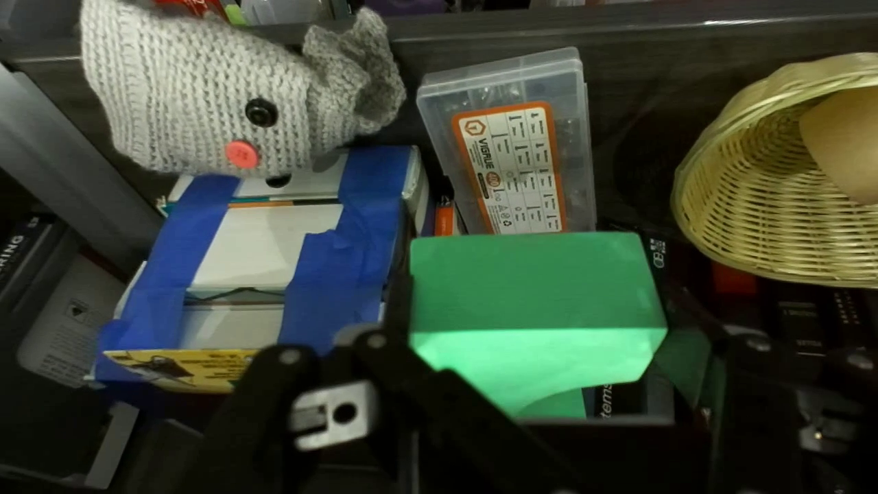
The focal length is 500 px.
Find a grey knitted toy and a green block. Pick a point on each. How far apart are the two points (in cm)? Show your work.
Grey knitted toy: pixel (230, 107), depth ≈ 28.5 cm
Green block: pixel (538, 316), depth ≈ 14.0 cm
Difference in the image plane ≈ 17.6 cm
Depth difference = 28.5 - 14.0 = 14.5 cm
Distance = sqrt(difference in the image plane^2 + depth difference^2) = sqrt(17.6^2 + 14.5^2) = 22.8 cm
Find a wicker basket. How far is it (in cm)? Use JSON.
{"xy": [766, 217], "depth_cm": 35.2}
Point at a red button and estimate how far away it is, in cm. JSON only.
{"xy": [242, 153], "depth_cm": 30.0}
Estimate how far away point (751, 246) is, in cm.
34.8
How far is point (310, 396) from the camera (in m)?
0.106
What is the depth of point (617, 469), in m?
0.084
